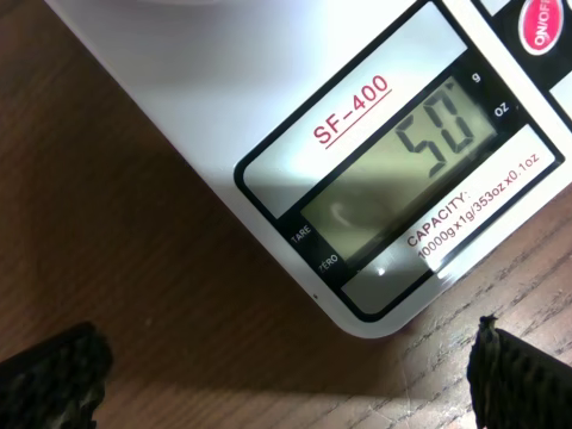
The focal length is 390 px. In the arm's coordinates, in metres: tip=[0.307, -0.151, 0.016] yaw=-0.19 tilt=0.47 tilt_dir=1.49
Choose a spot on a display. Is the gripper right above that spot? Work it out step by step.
Display: pixel (421, 154)
Going straight down, the gripper lands at: (294, 323)
Offset right in the image ≈ 0.033 m
Offset up in the image ≈ 0.049 m
Image right, in the arm's axes = (cos(yaw), sin(yaw)) = (cos(-0.19), sin(-0.19)) = (0.982, -0.189)
Image up, in the arm's axes = (-sin(yaw), cos(yaw)) = (0.189, 0.982)
Move = offset right · image right + offset up · image up = 0.033 · (0.982, -0.189) + 0.049 · (0.189, 0.982) = (0.042, 0.042) m
New position = tip + move = (0.307, -0.151) + (0.042, 0.042) = (0.349, -0.109) m
Length of the move = √(0.042² + 0.042²) = 0.059 m
Lined up (within 0.02 m)? 0.059 ≥ 0.02, so no
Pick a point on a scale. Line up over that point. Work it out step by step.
Scale: pixel (383, 124)
Going straight down, the gripper lands at: (294, 323)
Offset right in the image ≈ 0.023 m
Offset up in the image ≈ 0.056 m
Image right, in the arm's axes = (cos(yaw), sin(yaw)) = (cos(-0.19), sin(-0.19)) = (0.982, -0.189)
Image up, in the arm's axes = (-sin(yaw), cos(yaw)) = (0.189, 0.982)
Move = offset right · image right + offset up · image up = 0.023 · (0.982, -0.189) + 0.056 · (0.189, 0.982) = (0.033, 0.051) m
New position = tip + move = (0.307, -0.151) + (0.033, 0.051) = (0.340, -0.100) m
Length of the move = √(0.033² + 0.051²) = 0.061 m
Lined up before moving (within 0.02 m)? 0.061 ≥ 0.02, so no
